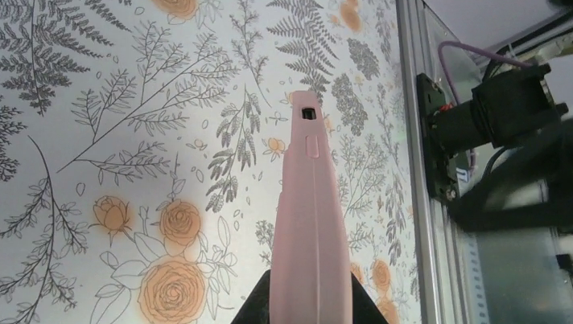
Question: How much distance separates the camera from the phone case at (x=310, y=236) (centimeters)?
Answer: 6.9 centimeters

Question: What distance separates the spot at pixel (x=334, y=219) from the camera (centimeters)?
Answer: 7.2 centimeters

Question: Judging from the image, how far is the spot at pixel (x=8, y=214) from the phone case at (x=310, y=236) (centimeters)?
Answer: 16.6 centimeters

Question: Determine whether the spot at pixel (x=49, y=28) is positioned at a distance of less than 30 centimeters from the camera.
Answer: yes

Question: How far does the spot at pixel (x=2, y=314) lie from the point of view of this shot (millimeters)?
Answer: 155 millimeters

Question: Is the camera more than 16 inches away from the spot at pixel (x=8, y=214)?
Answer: no

